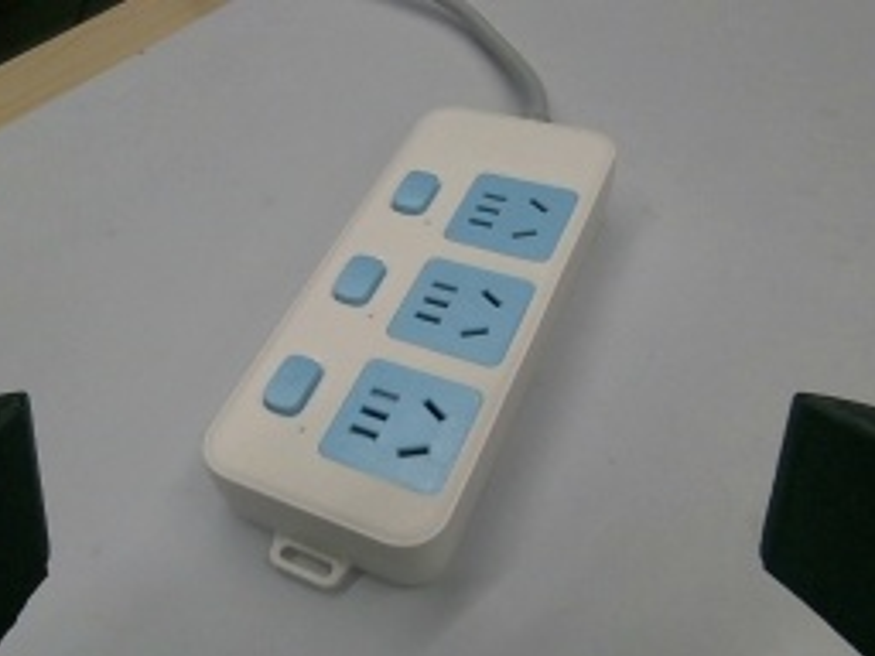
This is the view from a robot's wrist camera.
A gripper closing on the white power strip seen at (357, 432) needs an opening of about 7 centimetres.
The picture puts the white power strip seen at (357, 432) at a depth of 20 centimetres.
